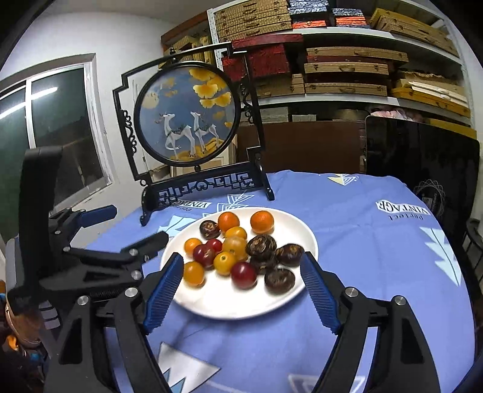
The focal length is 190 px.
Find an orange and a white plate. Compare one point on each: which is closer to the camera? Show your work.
Orange: pixel (262, 221), depth: about 33.7 cm
White plate: pixel (219, 299), depth: about 23.6 cm
Comparison: 23.6 < 33.7
Closer to the camera: white plate
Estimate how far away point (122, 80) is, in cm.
36.0
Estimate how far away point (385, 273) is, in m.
0.21
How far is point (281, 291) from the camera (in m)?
0.22
